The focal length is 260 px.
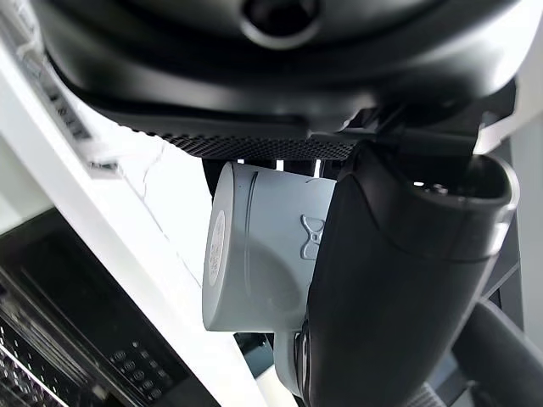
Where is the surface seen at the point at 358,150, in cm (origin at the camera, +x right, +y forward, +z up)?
(1.8, 6.3, 1.5)

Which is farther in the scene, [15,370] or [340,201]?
[15,370]

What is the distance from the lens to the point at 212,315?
0.307 feet

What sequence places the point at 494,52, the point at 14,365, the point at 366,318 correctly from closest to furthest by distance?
the point at 494,52 < the point at 366,318 < the point at 14,365

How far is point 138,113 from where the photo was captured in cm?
5.4

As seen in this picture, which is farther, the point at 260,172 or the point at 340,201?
the point at 260,172

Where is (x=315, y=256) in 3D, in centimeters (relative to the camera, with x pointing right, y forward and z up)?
(1.1, 9.0, -1.5)

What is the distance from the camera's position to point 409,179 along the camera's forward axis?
55 mm

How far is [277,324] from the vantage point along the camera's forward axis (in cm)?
9.2

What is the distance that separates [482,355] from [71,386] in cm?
57.2

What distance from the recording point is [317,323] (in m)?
0.076

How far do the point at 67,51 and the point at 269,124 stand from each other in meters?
0.037

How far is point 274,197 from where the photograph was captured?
0.093 m

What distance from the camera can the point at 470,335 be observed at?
0.078m

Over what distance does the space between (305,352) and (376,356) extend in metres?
0.030

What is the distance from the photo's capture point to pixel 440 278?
5.5cm

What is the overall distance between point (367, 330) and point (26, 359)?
21.67 inches

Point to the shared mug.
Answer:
[263, 246]
